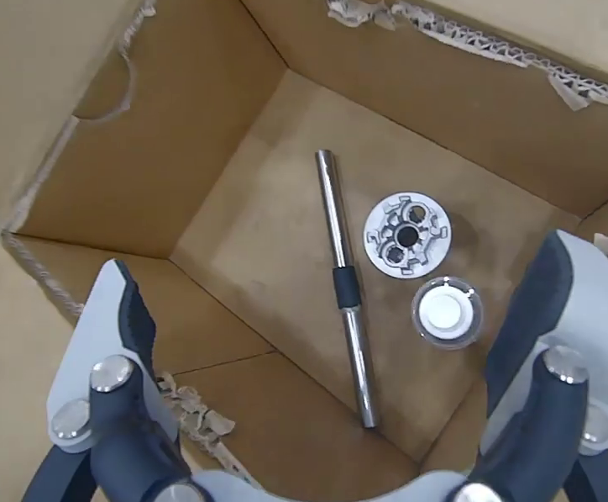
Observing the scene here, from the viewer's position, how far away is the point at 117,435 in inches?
2.98

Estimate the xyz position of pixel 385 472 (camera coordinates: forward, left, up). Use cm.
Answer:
(27.3, -5.2, -14.4)

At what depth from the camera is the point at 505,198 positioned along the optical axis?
295mm

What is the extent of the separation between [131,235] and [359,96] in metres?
0.22

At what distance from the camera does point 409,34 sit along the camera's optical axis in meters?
0.20

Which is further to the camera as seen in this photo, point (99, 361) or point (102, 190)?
point (102, 190)

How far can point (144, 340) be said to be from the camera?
104 mm

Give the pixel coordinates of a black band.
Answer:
(344, 288)

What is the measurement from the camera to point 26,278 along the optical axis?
9.92 inches

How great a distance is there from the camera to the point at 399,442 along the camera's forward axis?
0.31 metres

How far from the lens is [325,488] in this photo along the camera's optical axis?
22.5 centimetres

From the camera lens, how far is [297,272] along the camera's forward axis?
1.156 ft

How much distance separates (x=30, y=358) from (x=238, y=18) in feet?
0.88

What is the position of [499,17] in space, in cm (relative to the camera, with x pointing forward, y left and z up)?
(16.5, -8.6, 10.4)

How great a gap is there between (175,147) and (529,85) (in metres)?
0.27

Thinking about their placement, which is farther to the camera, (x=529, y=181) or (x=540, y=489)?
(x=529, y=181)

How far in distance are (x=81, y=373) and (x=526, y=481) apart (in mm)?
87

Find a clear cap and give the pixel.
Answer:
[447,313]

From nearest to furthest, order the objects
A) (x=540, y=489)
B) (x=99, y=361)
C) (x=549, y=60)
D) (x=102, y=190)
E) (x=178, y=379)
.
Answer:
(x=540, y=489)
(x=99, y=361)
(x=549, y=60)
(x=178, y=379)
(x=102, y=190)
